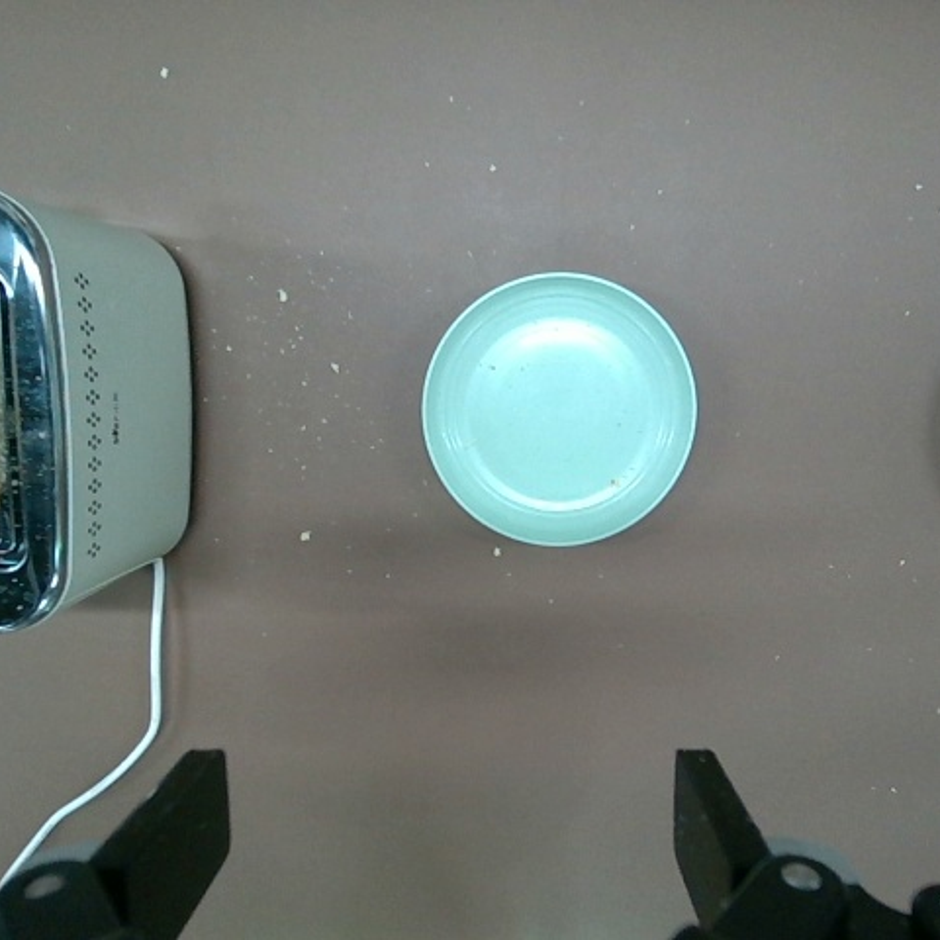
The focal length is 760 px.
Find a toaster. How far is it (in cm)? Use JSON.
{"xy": [85, 294], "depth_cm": 42.7}
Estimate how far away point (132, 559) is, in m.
0.508
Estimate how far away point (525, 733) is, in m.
0.615
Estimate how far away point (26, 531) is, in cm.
41.8
